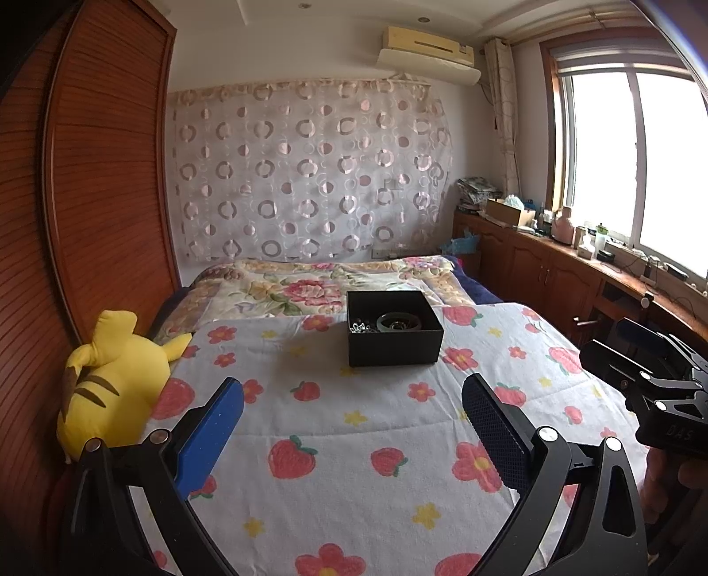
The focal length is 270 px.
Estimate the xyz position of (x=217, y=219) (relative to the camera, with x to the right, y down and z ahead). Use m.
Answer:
(-1.090, -0.659, 1.917)

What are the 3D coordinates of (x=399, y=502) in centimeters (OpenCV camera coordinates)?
(4.2, 18.0, 19.4)

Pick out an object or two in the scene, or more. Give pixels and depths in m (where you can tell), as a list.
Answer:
- dark bangle [398, 321]
- strawberry-print blanket [354, 443]: 0.257 m
- wooden cabinet [575, 275]: 1.092 m
- floral quilt [319, 284]: 1.288 m
- wooden wardrobe [89, 177]
- black open box [394, 344]: 0.352 m

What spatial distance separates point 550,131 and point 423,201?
1.269 metres

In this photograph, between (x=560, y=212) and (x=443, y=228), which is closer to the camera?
(x=560, y=212)

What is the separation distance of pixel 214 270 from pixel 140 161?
0.708 m

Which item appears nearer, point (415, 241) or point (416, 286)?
point (416, 286)

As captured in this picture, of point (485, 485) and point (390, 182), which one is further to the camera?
point (390, 182)

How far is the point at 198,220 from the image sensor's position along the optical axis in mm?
1884

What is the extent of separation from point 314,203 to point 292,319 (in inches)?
68.87

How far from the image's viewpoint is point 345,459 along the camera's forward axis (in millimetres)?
239

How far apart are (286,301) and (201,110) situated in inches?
70.43

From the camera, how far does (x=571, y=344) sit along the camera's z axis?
0.394 meters

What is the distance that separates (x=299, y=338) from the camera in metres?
0.428

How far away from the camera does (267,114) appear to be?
1.633m

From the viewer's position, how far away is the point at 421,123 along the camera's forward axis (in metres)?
1.841

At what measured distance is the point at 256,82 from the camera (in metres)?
1.489

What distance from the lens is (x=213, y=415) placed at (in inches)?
3.18
